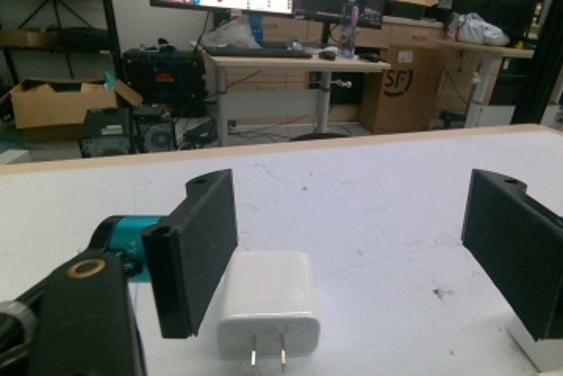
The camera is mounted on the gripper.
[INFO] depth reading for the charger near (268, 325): 150 millimeters.
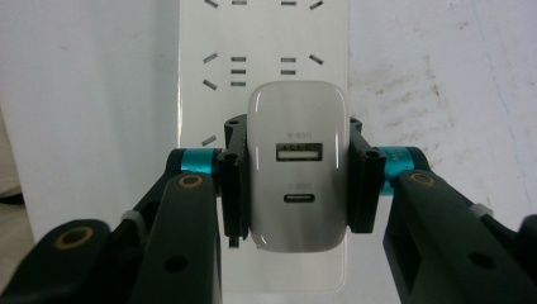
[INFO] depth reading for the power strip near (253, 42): 139 millimeters.
